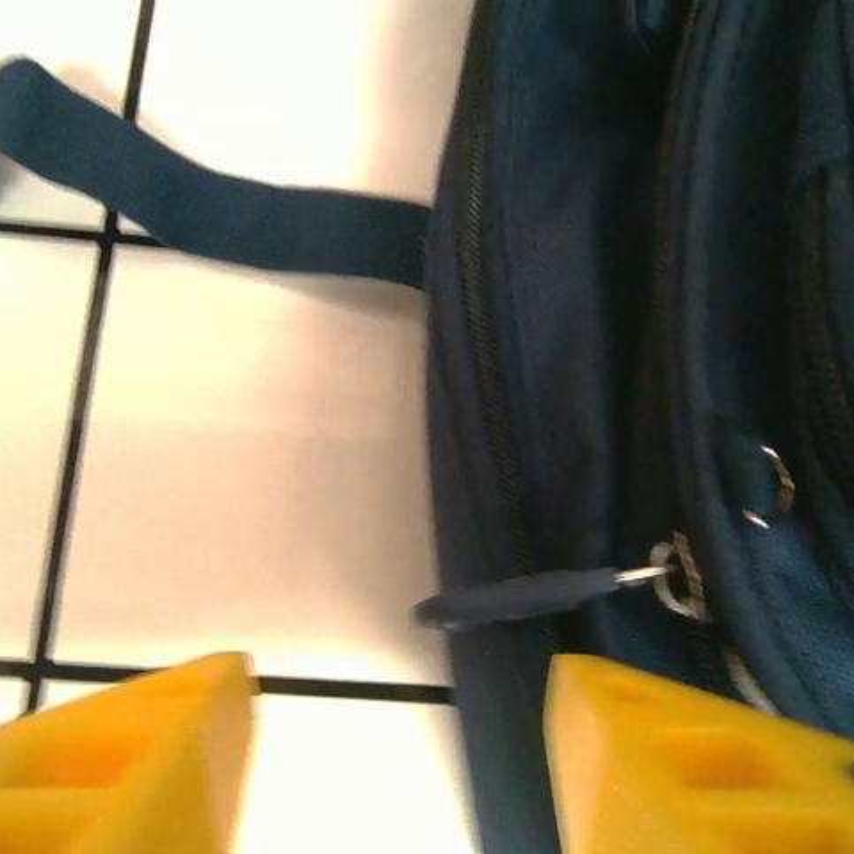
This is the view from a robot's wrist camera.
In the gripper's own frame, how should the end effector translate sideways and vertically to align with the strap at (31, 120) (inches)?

3.4 left and 2.6 up

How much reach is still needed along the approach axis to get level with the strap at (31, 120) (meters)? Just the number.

0.107

